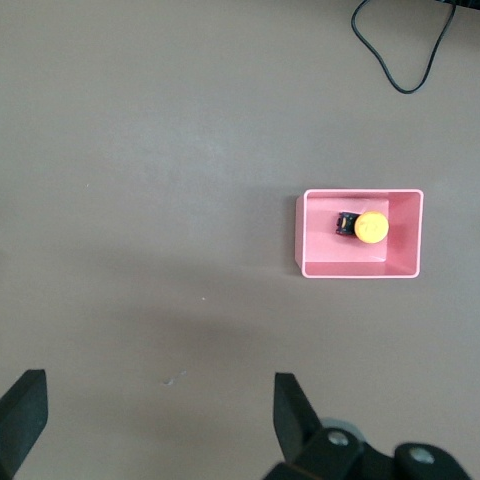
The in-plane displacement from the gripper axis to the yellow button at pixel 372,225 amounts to 23.1 cm to the right and 4.4 cm up.
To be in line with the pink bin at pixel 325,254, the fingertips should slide 20.5 cm to the right.
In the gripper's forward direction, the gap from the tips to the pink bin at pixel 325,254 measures 37.8 cm.
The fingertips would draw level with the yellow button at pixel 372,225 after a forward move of 29.9 cm.
